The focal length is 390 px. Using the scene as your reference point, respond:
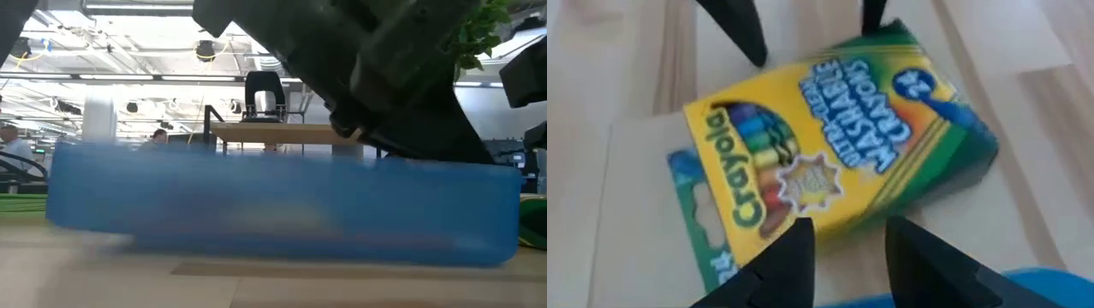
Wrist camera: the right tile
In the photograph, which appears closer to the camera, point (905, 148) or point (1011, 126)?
point (905, 148)

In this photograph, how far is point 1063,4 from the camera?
19.2cm

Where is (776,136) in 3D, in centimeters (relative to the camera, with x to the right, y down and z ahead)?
(-1.6, -0.6, 14.5)

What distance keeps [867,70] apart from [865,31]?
26mm

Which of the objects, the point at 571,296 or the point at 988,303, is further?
the point at 571,296

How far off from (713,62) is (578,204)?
9.1 cm

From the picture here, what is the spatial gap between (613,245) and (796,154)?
0.085 metres

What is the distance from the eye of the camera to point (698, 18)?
0.214 metres

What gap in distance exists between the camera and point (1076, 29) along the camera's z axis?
0.600 feet

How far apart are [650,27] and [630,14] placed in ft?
0.064

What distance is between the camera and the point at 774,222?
0.426 ft

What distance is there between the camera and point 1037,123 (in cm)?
16.1

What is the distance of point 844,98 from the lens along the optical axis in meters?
0.150

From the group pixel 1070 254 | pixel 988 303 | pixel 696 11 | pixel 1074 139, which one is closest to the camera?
pixel 988 303

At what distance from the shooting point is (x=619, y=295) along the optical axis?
0.471 ft

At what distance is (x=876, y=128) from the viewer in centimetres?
14.2

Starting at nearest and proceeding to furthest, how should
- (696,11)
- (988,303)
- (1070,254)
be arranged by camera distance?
1. (988,303)
2. (1070,254)
3. (696,11)

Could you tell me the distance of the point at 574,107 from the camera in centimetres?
19.2

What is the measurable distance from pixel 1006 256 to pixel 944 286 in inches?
3.24

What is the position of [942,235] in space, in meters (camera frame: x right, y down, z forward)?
(0.045, 0.030, 0.142)

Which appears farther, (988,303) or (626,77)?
(626,77)

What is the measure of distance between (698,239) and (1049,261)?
0.129 m

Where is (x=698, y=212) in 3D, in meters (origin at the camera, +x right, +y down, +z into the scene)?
(-0.050, 0.024, 0.157)
